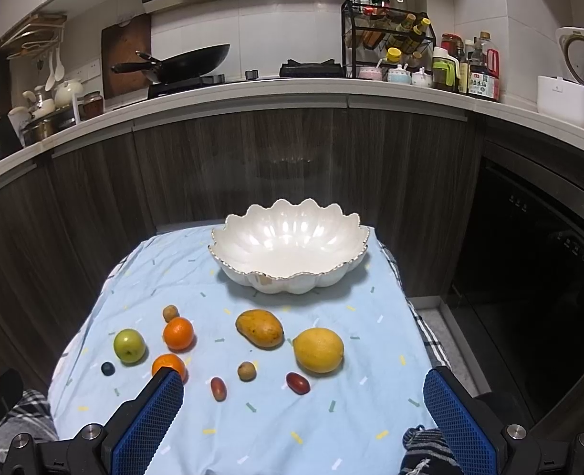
Estimate the distance between the camera and the lemon at pixel (318, 350). Use a full sentence. Answer: The lemon at pixel (318, 350) is at a depth of 31.5 cm.
Find the distance between the light blue cloth at pixel (270, 441) and the camera. Use a full sentence. Answer: In this image, the depth of the light blue cloth at pixel (270, 441) is roughly 25.0 cm.
ok so the green apple at pixel (128, 345) and the white scalloped bowl at pixel (289, 252), which one is further away from the camera in this shot
Use a full sentence. Answer: Between the green apple at pixel (128, 345) and the white scalloped bowl at pixel (289, 252), the greater distance from the camera belongs to the white scalloped bowl.
What's the camera depth reading for the mango at pixel (259, 329)? Use a full sentence. Answer: Seen from the camera, the mango at pixel (259, 329) lies at a depth of 36.9 cm.
Report the depth value at the point at (408, 63). Use a full sentence. Answer: The point at (408, 63) appears at a camera distance of 90.0 cm.
